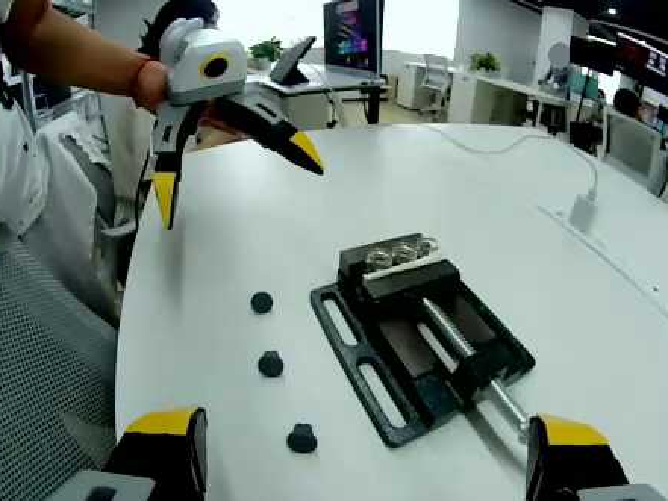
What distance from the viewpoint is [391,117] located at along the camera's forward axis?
3.693 m

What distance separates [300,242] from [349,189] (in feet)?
0.462

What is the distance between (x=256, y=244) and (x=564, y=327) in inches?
12.93

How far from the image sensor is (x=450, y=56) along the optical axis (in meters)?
4.027

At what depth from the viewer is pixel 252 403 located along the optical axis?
198 millimetres

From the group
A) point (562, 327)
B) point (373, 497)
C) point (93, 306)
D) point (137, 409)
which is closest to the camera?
point (373, 497)

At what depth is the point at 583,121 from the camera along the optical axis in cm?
272.9

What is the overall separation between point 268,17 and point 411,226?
4236mm

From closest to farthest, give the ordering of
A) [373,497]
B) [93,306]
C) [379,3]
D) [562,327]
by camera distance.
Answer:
[373,497] → [562,327] → [93,306] → [379,3]

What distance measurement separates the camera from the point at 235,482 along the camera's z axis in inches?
5.95

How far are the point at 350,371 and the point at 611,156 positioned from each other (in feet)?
6.708

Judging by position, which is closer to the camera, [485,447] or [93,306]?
[485,447]

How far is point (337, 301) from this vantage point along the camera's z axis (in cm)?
27.2

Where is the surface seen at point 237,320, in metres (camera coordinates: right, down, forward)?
(-0.082, 0.058, 0.258)

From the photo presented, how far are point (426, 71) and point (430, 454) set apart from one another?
4.337 metres

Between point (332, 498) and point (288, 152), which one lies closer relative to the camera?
point (332, 498)

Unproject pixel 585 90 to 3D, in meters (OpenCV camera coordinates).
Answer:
(2.536, -1.710, 2.245)

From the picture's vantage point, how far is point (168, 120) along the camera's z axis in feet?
0.840

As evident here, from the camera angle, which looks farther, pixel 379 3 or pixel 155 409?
pixel 379 3

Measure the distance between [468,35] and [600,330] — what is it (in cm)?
530.2

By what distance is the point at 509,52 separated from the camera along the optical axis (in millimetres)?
4089

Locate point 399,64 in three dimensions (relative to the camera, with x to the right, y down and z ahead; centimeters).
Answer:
(88.1, -268.1, 398.6)

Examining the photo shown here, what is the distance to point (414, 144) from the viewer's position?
637 millimetres
